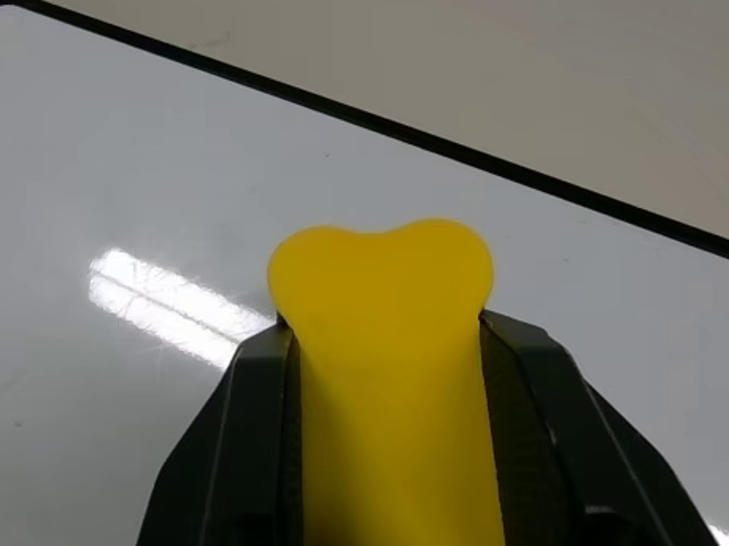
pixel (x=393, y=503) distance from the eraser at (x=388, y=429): 10 mm
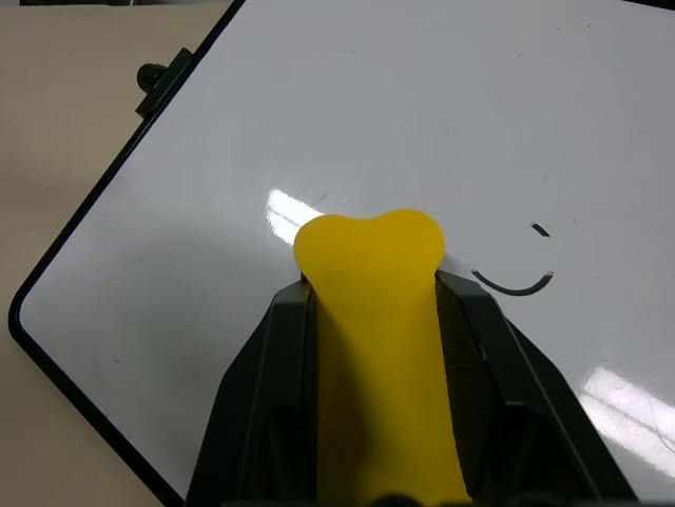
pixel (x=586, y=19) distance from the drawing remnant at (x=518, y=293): 89 mm
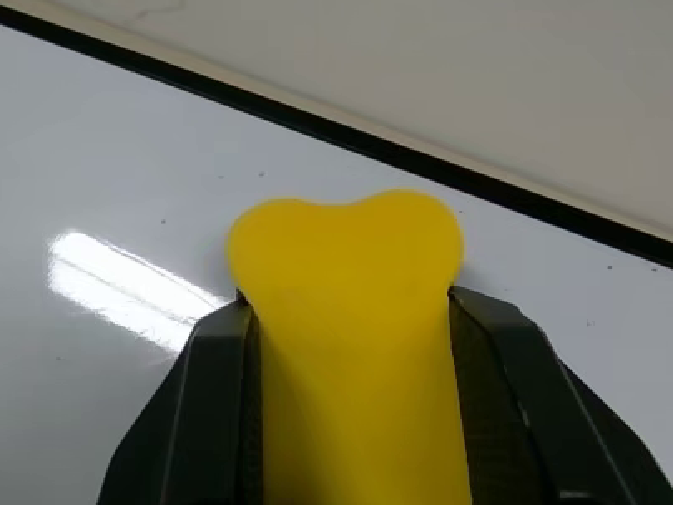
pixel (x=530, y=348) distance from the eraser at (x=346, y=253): 33 mm
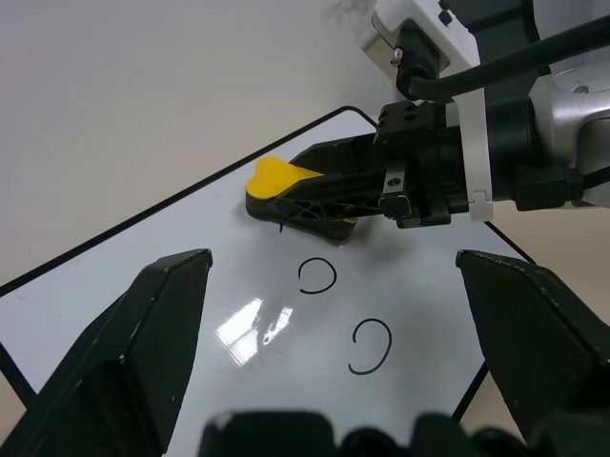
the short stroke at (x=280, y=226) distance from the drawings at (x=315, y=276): 41 mm
